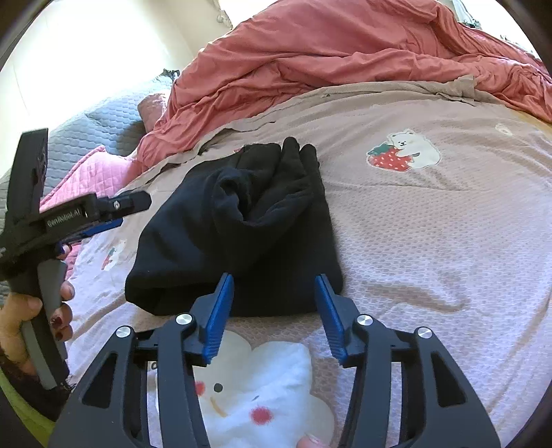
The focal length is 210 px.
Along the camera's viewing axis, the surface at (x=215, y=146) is 53 cm out.
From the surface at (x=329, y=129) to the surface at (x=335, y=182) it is 16 cm.
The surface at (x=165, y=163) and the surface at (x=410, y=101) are 67 cm apart.
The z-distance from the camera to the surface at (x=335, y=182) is 23 cm.
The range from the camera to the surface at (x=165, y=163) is 57 cm.
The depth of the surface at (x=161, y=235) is 18 cm.
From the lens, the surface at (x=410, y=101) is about 31 cm away.
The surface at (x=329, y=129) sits 33 cm from the camera.
